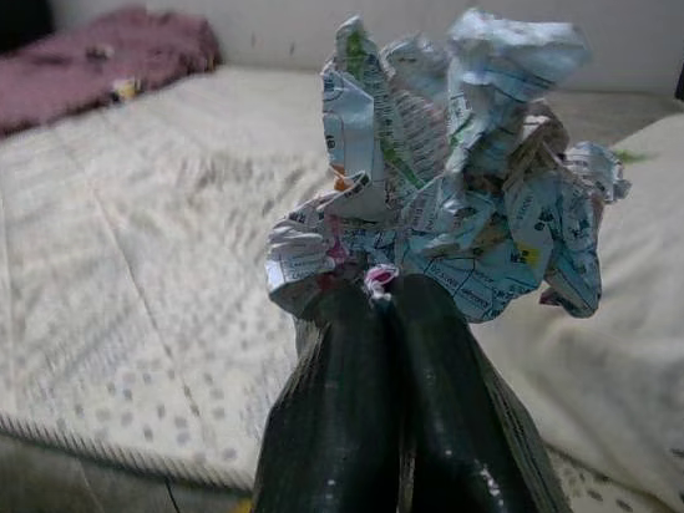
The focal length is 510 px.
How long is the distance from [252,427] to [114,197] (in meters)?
0.447

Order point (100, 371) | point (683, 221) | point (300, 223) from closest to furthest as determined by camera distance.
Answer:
point (300, 223) < point (683, 221) < point (100, 371)

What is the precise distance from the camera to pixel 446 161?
0.124 metres

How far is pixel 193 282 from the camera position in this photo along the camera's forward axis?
0.473 metres

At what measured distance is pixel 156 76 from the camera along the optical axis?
1.230m

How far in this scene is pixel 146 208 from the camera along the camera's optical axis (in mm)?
622

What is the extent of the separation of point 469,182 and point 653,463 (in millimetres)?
233

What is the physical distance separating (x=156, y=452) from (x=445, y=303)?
277 millimetres

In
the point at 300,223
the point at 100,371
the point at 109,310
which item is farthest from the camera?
the point at 109,310

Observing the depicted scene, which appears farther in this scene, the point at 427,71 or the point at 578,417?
the point at 578,417

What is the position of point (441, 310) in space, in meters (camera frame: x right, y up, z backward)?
(0.016, -0.009, -0.082)

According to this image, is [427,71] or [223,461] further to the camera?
[223,461]

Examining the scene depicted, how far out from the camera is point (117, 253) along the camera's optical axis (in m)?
0.522

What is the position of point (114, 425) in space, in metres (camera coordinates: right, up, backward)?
(-0.146, -0.108, -0.322)

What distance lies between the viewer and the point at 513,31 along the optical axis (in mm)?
100

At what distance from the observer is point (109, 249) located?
1.740 feet

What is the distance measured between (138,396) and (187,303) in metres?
0.112

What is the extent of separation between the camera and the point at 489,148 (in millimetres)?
116

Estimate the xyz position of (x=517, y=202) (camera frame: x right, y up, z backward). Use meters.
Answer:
(0.043, 0.013, -0.123)

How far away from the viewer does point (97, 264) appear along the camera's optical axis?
50.1 centimetres

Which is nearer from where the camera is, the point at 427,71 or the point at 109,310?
the point at 427,71

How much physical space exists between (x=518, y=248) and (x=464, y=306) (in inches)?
0.79

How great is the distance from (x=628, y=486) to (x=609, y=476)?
0.010 metres
